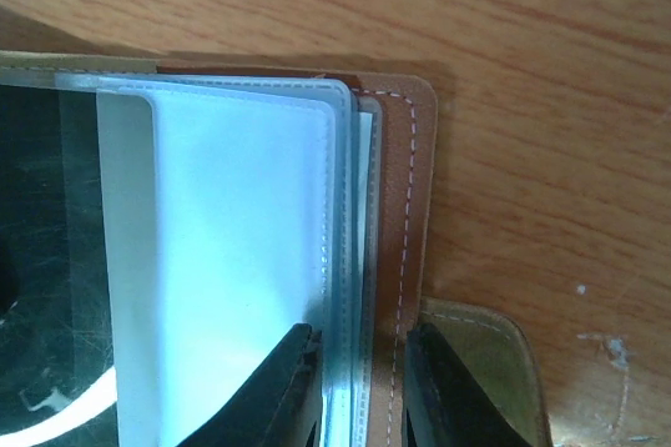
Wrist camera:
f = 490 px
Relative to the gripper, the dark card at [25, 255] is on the left.
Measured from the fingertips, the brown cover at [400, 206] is 0.029 m away.
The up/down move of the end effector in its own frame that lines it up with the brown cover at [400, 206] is 0.028 m up.
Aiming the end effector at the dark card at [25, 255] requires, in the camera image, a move up.
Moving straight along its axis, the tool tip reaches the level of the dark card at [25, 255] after 0.013 m.
